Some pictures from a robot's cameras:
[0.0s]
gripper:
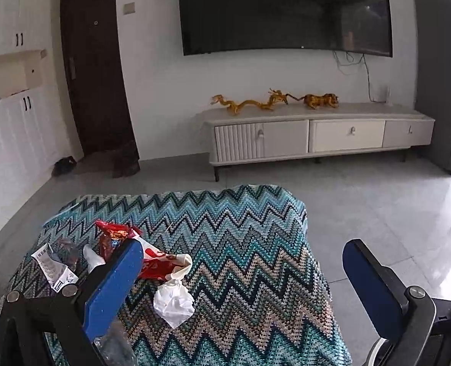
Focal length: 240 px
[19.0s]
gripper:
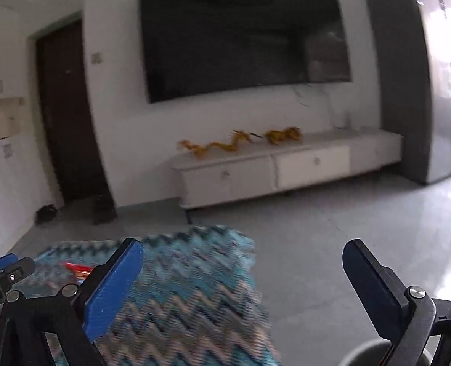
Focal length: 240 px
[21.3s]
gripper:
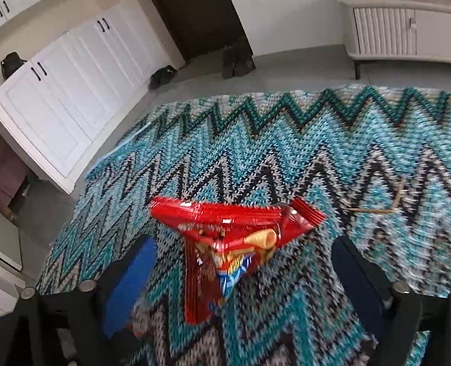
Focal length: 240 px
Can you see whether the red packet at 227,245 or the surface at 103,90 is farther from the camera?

the surface at 103,90

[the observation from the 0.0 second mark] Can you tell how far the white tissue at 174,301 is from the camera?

11.0 inches

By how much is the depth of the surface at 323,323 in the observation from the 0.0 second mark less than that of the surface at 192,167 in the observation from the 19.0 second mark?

46.6 inches

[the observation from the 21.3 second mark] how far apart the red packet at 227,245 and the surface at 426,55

48.0 inches

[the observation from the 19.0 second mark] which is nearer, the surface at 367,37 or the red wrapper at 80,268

the red wrapper at 80,268

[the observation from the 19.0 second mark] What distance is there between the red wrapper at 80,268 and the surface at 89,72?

62.8 inches

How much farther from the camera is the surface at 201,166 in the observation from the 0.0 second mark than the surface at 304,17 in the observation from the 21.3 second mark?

27.9 inches

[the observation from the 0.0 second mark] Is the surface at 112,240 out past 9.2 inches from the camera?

yes

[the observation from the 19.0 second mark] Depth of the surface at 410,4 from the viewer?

36.8 inches

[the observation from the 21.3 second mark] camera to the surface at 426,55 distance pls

25.5 inches

